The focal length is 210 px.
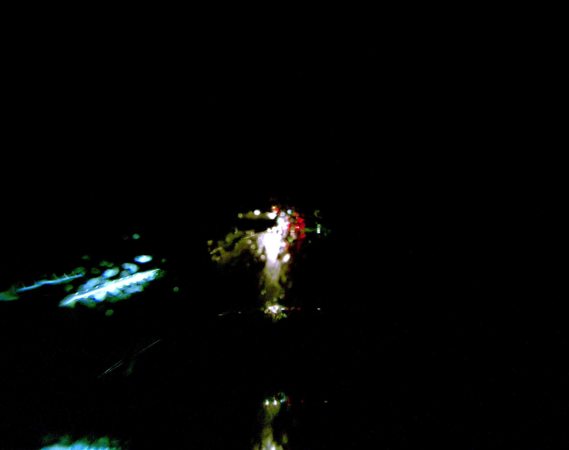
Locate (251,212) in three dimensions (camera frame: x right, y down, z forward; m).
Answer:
(-4.35, -1.33, 24.81)

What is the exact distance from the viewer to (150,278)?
383 cm

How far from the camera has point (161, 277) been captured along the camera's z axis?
4.29m

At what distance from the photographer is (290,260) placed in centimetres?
893

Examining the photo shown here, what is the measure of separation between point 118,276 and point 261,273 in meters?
3.69

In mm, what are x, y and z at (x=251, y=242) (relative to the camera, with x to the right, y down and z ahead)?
(-4312, 2172, 24777)

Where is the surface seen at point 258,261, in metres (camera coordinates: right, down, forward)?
(-1.23, 1.52, 8.81)

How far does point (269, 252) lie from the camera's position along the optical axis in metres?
11.8

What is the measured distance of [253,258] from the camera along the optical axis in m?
9.52

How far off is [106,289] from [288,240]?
21.1 m

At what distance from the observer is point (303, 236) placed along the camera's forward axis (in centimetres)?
2483

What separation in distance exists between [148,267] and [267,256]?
6447mm

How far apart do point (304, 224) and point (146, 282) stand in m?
20.9

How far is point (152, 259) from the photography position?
4.09 meters

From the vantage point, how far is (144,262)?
14.1 feet

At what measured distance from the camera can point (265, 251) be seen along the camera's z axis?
1182cm

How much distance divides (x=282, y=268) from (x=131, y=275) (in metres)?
4.37

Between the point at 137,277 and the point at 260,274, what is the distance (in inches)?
133
